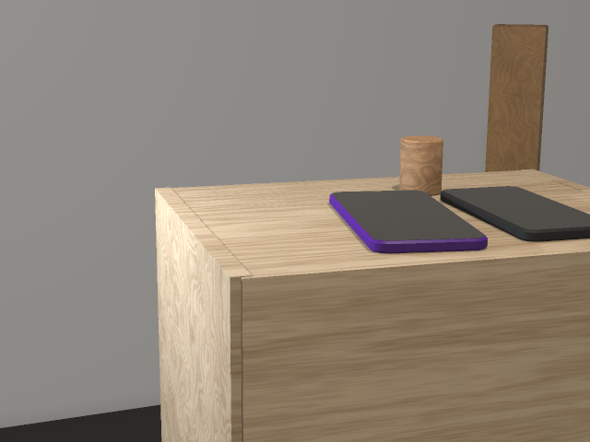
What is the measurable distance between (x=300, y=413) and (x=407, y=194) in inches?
9.10

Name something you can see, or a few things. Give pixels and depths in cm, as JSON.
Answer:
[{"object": "phone", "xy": [406, 222], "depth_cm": 65.8}]

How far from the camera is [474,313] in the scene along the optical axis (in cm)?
60.3

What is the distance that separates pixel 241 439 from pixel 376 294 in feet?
0.390

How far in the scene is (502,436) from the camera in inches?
24.79

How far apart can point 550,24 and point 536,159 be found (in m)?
1.725

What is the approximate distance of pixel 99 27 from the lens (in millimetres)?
3074

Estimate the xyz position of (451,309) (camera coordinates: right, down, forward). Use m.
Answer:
(0.096, 0.055, 0.598)

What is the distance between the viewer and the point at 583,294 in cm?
62.4

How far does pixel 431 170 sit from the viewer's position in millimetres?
781

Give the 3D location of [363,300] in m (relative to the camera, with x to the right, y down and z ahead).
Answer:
(0.041, 0.048, 0.579)

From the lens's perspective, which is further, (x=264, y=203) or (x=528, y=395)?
(x=264, y=203)

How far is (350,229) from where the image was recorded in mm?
671

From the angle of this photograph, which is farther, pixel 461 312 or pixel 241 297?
pixel 461 312

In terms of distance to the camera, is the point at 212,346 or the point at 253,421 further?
the point at 212,346

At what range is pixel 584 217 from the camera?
67.5 cm

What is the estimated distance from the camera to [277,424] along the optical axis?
1.903 feet

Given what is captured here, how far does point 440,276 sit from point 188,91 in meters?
2.711
